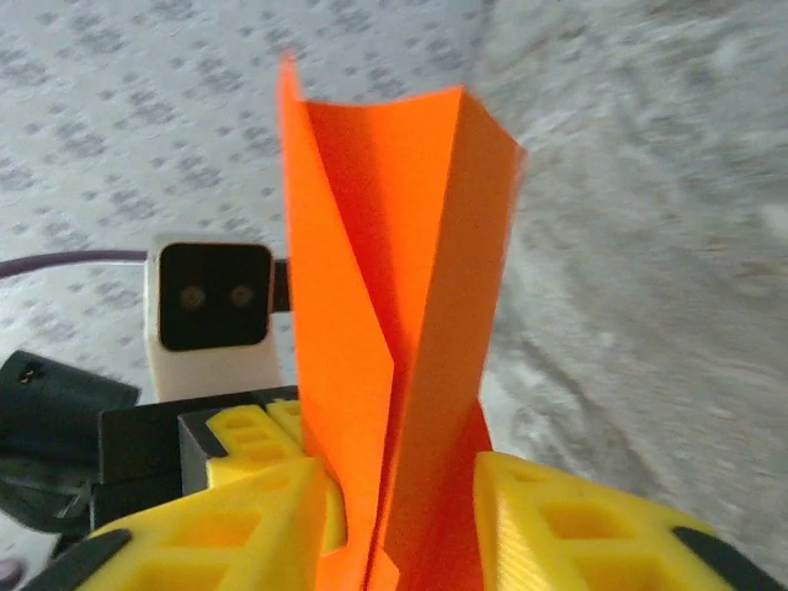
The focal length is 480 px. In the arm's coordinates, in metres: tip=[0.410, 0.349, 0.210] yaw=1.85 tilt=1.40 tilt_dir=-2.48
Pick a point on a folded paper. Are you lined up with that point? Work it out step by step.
Folded paper: at (419, 283)
Going straight down, the gripper lands: right of the picture
Offset right in the picture: about 0.024 m (measured parallel to the ground, though from here the point appears left of the landing spot)
Offset up in the picture: about 0.029 m
Picture right, in the arm's axes = (cos(yaw), sin(yaw)) = (cos(1.85), sin(1.85)) = (-0.276, 0.961)
Picture up, in the arm's axes = (-sin(yaw), cos(yaw)) = (-0.961, -0.276)
Move = offset right * picture right + offset up * picture up = 0.024 * (-0.276, 0.961) + 0.029 * (-0.961, -0.276) = (-0.034, 0.015) m
New position = tip + move = (0.410, 0.349) + (-0.034, 0.015) = (0.376, 0.364) m
Length of the move = sqrt((-0.034)^2 + 0.015^2) = 0.037 m
Lined up (within 0.02 m)? 0.037 >= 0.02, so no
